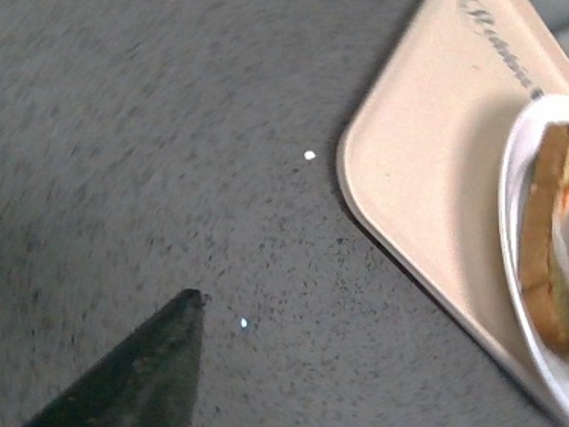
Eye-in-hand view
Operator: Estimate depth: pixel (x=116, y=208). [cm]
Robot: 23.1
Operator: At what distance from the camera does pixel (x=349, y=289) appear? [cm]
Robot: 29.1
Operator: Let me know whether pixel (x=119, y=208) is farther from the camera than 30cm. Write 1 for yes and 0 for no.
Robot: 0
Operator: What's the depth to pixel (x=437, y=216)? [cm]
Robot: 34.1
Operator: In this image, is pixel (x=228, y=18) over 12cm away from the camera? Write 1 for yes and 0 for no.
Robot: 1
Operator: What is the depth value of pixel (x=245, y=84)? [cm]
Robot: 28.3
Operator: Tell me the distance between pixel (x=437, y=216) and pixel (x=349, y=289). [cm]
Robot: 8.3
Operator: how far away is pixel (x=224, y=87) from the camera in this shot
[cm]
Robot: 27.5
